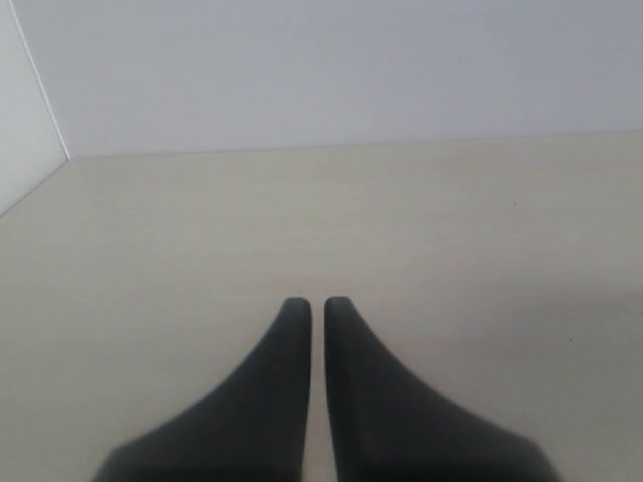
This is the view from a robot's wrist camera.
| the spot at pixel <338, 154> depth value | 68cm |
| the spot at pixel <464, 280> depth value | 42cm |
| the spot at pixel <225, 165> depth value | 68cm |
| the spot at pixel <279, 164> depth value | 67cm |
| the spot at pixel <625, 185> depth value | 54cm |
